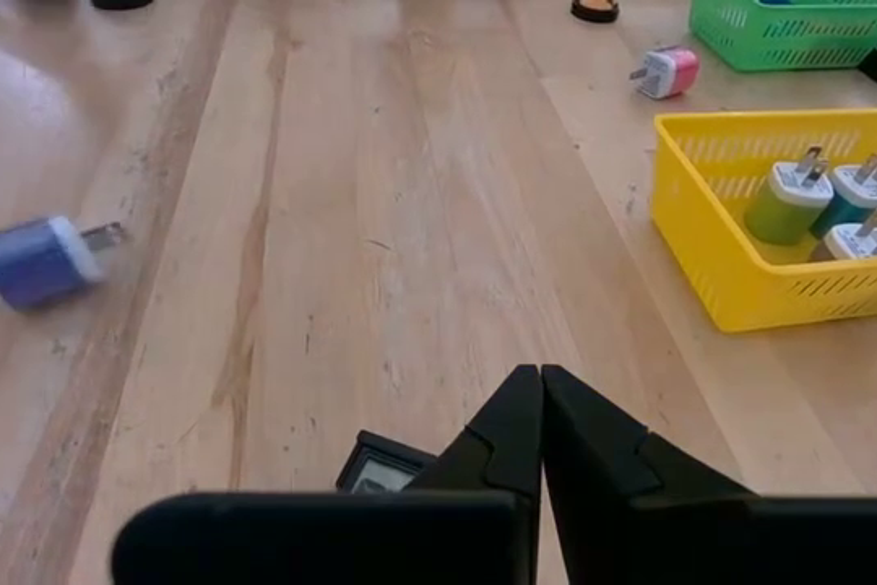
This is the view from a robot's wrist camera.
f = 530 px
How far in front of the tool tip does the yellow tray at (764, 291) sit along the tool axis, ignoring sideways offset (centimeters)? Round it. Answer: 11 cm
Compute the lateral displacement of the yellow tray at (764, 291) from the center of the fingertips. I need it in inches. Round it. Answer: Right by 4 in
